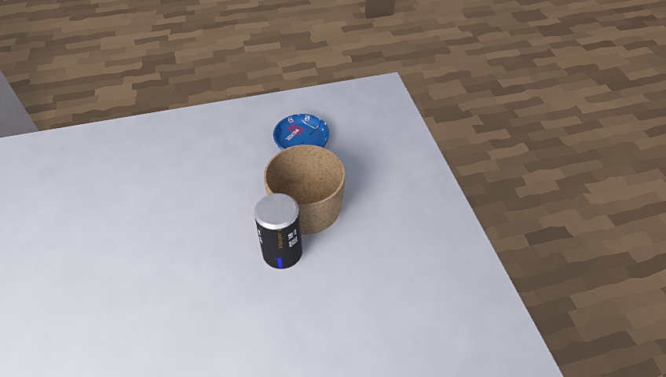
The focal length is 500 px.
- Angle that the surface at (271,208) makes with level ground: 0°
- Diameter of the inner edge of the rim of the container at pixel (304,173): 12.7 centimeters
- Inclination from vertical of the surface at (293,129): 89°
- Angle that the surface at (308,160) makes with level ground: 88°
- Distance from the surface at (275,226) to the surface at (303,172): 21.5 centimeters
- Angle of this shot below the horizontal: 51°
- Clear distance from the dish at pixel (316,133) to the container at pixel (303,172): 4.6 centimeters
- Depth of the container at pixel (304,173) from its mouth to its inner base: 8.4 centimeters
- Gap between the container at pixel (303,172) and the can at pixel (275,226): 0.5 centimeters
